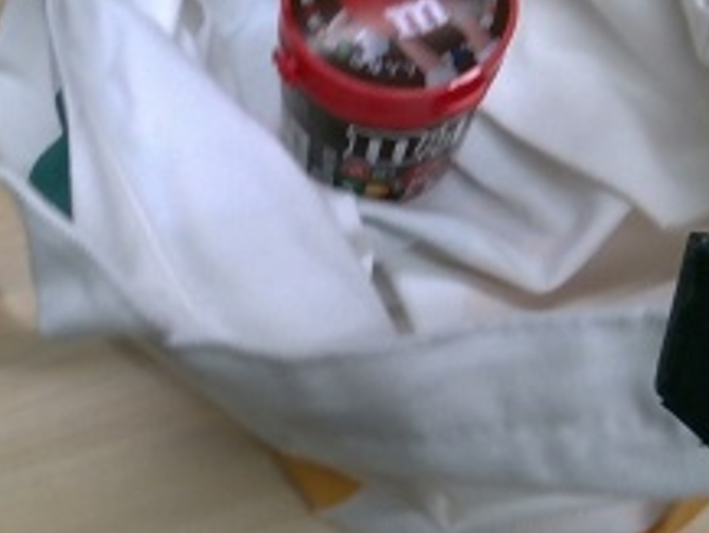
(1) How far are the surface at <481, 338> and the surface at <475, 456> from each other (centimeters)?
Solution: 2.6 cm.
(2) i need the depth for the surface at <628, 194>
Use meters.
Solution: 0.228 m.
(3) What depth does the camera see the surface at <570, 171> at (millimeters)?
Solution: 246 mm.
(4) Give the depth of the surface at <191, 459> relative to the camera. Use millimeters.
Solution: 223 mm.
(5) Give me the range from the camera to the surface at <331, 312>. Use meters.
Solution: 0.177 m.
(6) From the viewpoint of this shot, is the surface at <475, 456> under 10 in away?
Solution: Yes.
